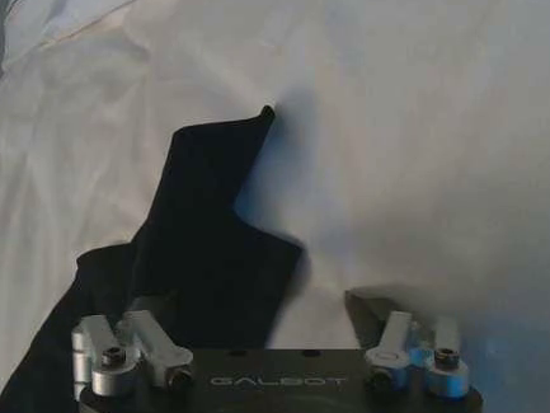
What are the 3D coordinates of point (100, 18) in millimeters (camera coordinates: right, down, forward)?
(-251, -272, 694)

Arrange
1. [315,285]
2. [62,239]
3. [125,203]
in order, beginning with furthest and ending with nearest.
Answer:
[62,239], [125,203], [315,285]

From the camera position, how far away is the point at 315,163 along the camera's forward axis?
0.235m

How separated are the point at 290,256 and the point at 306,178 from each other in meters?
0.038

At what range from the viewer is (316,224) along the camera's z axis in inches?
8.81

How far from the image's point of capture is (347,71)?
237mm

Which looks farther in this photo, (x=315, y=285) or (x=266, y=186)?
(x=266, y=186)

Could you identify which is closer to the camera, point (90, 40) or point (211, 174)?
point (211, 174)

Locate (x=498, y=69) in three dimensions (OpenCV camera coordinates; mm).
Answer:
(80, -50, 184)

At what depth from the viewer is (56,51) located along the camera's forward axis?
0.775m

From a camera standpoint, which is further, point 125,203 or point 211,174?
point 125,203

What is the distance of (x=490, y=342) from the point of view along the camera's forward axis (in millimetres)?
161

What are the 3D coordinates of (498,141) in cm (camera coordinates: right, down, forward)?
(7.6, -2.2, 17.6)

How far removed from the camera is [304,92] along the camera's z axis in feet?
0.835

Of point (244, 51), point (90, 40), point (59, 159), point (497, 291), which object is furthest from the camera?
point (90, 40)

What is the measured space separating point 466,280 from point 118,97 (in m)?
0.390

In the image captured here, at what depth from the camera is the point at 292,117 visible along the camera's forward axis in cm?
25.5

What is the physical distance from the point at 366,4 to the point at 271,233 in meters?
0.120

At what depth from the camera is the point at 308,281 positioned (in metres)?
0.218

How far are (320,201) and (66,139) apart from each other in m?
0.404

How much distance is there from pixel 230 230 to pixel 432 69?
117 mm

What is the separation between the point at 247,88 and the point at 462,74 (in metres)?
0.133

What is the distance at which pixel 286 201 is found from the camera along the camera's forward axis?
0.241 m
